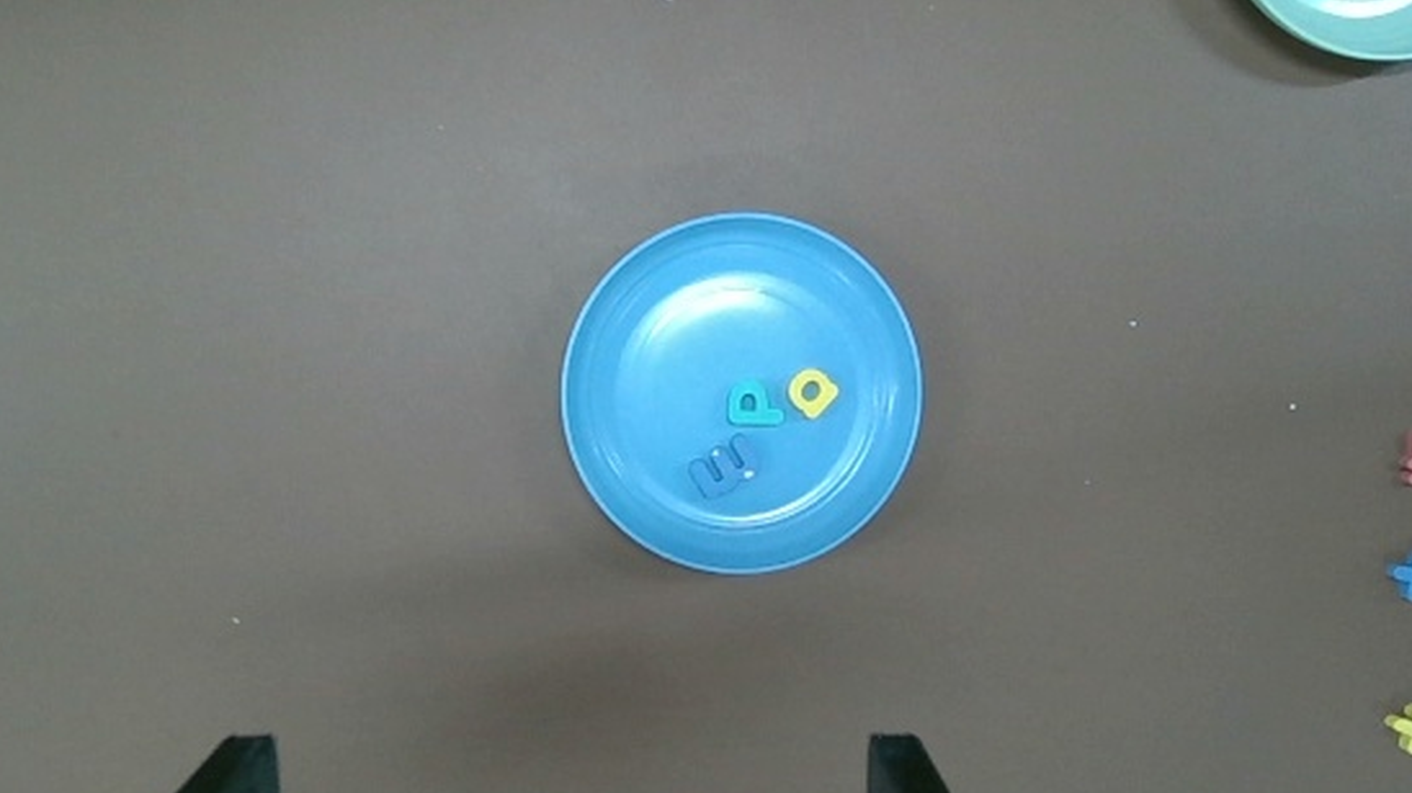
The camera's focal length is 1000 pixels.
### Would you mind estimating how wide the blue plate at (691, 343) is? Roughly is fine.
20 cm

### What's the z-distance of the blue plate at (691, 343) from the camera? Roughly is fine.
56 cm

